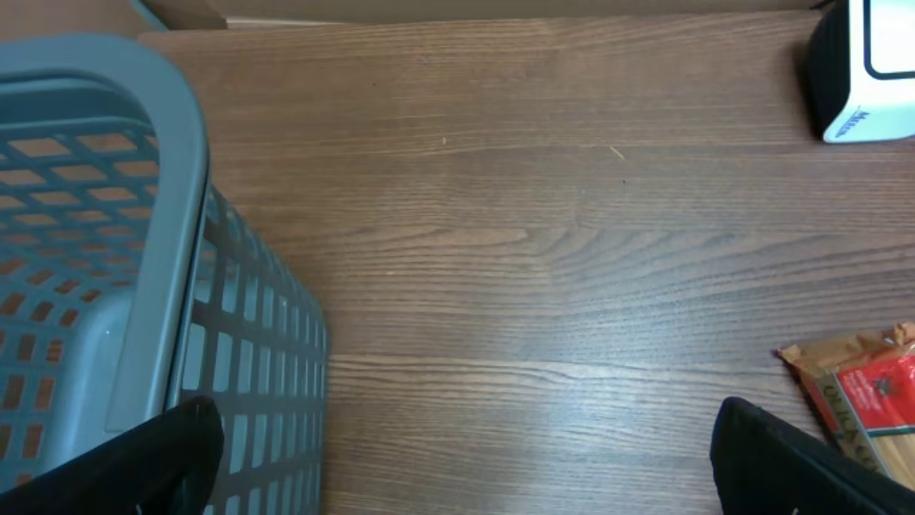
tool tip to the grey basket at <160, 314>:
111 mm
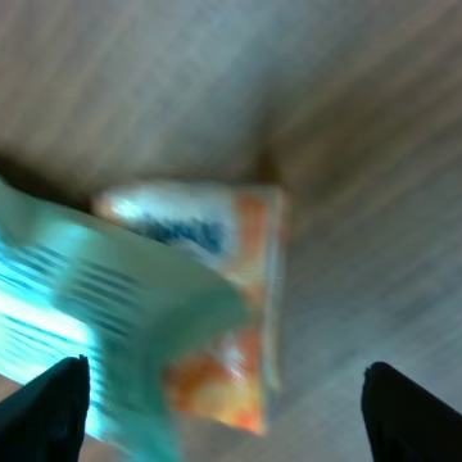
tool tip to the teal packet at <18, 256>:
78 mm
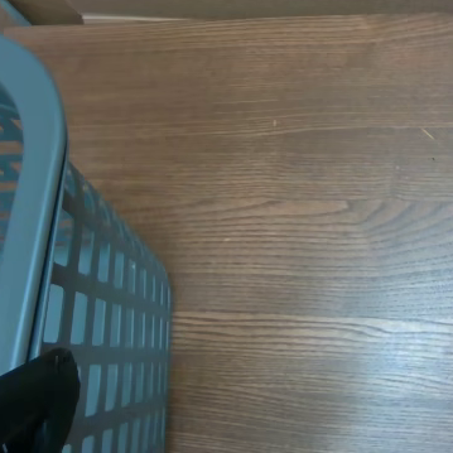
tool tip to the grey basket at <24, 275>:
111 mm
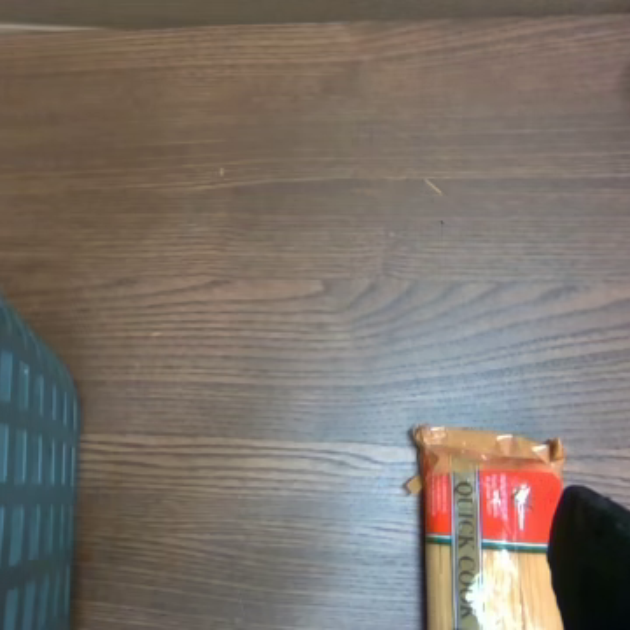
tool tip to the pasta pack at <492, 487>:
311 mm
